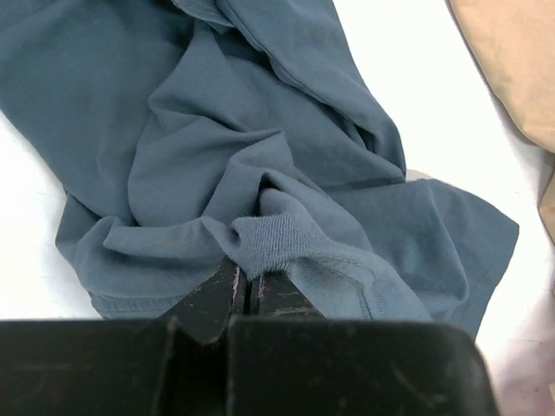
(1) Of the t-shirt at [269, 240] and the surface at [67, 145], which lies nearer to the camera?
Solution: the t-shirt at [269, 240]
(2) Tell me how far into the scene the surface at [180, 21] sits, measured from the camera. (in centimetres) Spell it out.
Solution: twenty-seven centimetres
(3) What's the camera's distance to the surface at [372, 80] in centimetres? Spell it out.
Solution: thirty-three centimetres
